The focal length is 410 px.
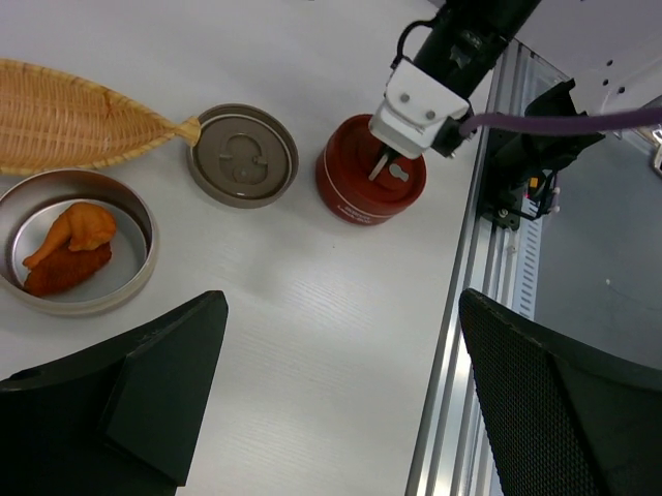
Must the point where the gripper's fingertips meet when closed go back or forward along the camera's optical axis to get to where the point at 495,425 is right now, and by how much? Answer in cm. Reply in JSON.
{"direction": "back", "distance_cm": 3.5}

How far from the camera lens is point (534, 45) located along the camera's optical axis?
0.744 m

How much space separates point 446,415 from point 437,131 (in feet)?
1.027

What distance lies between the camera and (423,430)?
1.376 ft

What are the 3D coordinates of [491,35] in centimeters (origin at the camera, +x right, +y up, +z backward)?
(11.5, 15.8, -29.7)

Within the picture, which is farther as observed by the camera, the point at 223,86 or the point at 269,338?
the point at 223,86

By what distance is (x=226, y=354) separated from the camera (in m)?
0.364

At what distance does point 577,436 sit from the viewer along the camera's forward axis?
0.073 metres

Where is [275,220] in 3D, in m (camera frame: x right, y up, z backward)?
(-0.064, 0.030, -0.427)

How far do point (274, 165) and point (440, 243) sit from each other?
226 millimetres

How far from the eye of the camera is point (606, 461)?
0.066 meters

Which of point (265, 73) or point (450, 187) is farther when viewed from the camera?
point (450, 187)

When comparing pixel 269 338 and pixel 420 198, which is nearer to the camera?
pixel 269 338

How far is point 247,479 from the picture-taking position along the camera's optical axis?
0.339 m

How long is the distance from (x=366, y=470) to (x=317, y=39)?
1.704 ft

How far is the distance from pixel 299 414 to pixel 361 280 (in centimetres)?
15.3

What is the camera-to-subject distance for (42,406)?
61 mm

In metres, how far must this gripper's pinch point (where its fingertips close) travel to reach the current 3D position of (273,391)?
0.256

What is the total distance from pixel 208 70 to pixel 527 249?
0.471m

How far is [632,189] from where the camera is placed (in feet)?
2.420

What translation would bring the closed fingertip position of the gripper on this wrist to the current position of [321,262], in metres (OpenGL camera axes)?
(-0.017, 0.004, -0.284)

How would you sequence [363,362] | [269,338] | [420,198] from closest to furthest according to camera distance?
[269,338]
[363,362]
[420,198]

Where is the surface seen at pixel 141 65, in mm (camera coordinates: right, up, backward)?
(-205, 193, -421)

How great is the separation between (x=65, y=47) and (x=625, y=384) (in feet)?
1.661

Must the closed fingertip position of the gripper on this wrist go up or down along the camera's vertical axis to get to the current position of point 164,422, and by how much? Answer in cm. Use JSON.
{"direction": "down", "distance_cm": 2.5}

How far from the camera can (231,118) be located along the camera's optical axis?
0.433m

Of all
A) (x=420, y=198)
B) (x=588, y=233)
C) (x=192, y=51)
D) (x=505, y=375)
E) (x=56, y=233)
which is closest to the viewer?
(x=505, y=375)
